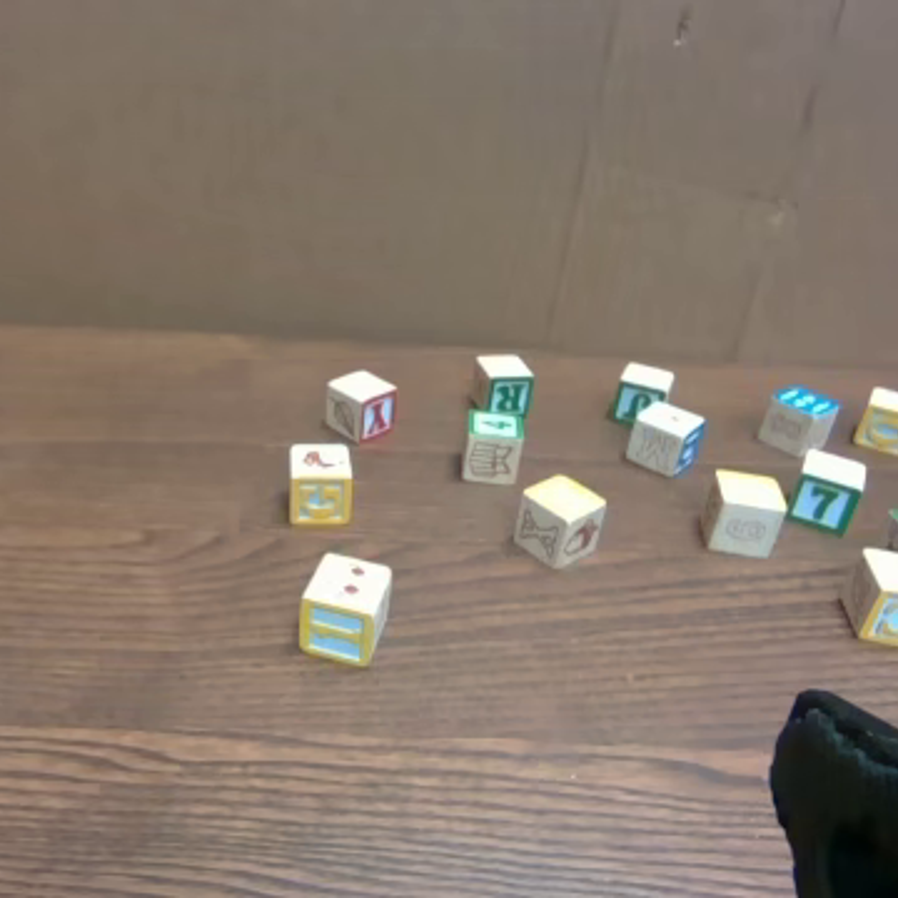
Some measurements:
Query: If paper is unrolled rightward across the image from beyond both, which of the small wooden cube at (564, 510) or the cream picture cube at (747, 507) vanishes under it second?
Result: the cream picture cube
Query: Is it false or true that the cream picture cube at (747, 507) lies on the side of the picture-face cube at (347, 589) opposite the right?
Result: false
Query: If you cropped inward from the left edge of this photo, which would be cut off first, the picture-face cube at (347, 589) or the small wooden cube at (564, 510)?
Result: the picture-face cube
